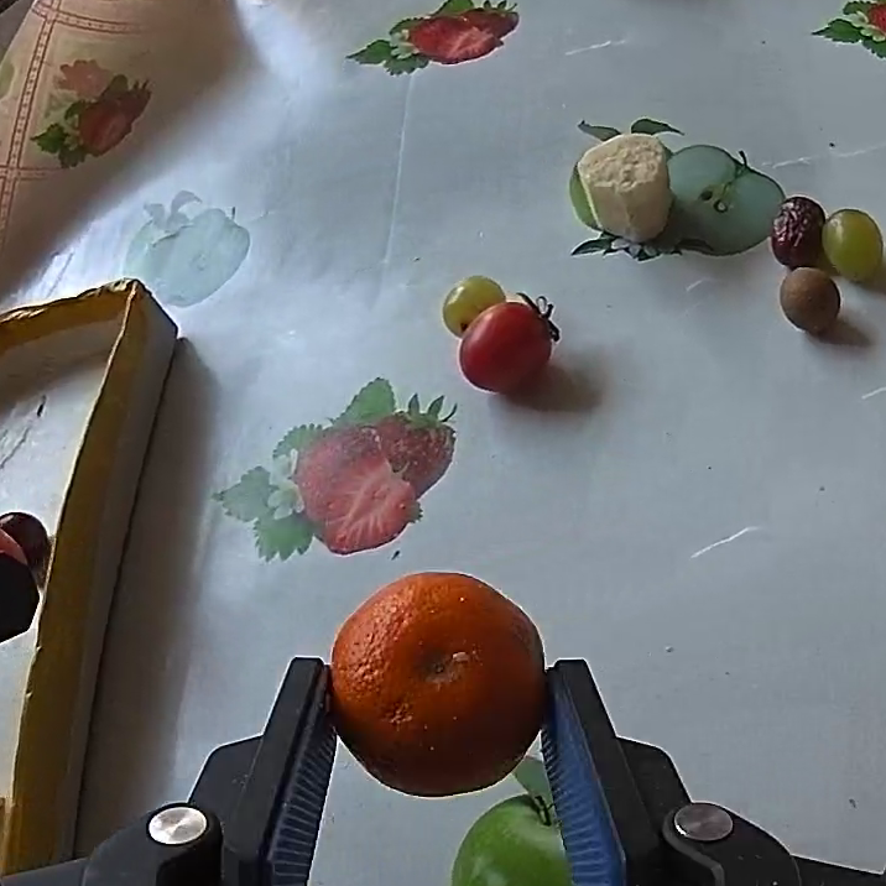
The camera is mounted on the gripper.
[request] Would the orange located at (437, 668) take up more of the picture if it were relocated to the red cherry tomato located at (506, 344)'s position?
[reply] No.
[request] Which of the two gets the smaller horizontal pixel coordinate, the red cherry tomato located at (506, 344) or the green grape located at (849, 233)?
[reply] The red cherry tomato.
[request] If you counted objects on each side of the photo's vertical midline, which side's count, left or right, would include the green grape located at (849, 233)?
[reply] Right.
[request] After a quarter turn clockwise of the image, which of the orange located at (437, 668) or the red cherry tomato located at (506, 344) lies closer to the right edge?
[reply] The red cherry tomato.
